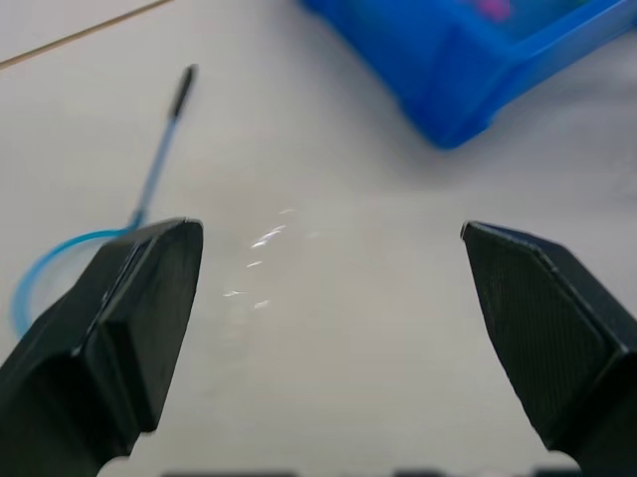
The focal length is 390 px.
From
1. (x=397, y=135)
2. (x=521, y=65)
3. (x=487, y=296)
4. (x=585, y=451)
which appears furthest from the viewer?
(x=397, y=135)

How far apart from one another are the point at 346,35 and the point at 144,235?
0.806 ft

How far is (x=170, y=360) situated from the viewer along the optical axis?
77 millimetres

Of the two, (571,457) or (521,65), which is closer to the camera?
(571,457)

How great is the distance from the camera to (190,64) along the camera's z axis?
10.49 inches

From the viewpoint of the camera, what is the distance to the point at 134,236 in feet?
0.25

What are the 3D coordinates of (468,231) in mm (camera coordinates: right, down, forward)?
(38, -2, 98)

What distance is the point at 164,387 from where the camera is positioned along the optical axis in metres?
0.07

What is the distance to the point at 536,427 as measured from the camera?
70 millimetres

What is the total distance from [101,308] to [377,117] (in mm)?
225

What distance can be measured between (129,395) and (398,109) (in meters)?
0.24

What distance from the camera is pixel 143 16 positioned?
11.24 inches

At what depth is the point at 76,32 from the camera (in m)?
0.28

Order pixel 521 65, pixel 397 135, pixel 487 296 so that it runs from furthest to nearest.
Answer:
pixel 397 135, pixel 521 65, pixel 487 296

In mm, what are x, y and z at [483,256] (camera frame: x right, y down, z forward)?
(38, 4, 90)

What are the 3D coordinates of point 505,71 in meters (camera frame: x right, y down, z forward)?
(0.085, -0.076, 0.177)

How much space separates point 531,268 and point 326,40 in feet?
0.84

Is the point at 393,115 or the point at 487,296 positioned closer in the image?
the point at 487,296

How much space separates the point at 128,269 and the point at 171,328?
1.7 cm

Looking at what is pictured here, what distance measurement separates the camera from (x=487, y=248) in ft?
0.29

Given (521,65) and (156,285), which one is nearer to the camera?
(156,285)

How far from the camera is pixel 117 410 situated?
62 millimetres
